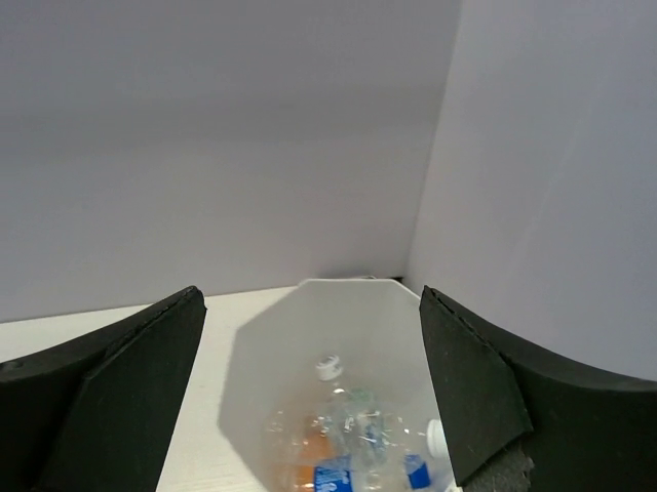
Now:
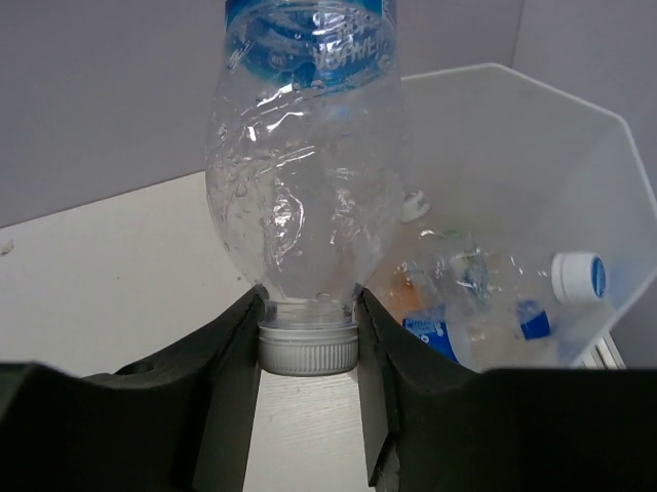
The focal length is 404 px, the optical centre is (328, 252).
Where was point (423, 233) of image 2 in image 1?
[336, 390]
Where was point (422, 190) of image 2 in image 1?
[338, 355]
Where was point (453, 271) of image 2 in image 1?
[358, 427]
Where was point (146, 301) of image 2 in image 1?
hidden
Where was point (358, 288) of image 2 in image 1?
moved
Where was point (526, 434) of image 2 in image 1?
on the gripper
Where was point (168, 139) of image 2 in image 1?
[112, 276]
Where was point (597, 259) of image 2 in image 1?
hidden
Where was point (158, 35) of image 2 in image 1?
[133, 198]
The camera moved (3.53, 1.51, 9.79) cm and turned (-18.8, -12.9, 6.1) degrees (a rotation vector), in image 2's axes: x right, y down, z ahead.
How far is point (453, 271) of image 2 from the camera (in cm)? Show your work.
Match in image 1: (358, 427)
Lens distortion: small
Corrected for the turn = (358, 427) rotated by (18.8, 12.9, -6.1) degrees = (458, 280)
Parallax in y = 280 - 271 = 9 px, too small to triangulate
Depth ~ 37.3 cm
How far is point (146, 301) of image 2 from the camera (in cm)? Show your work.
Match in image 1: hidden, so can't triangulate
Depth ~ 59.2 cm
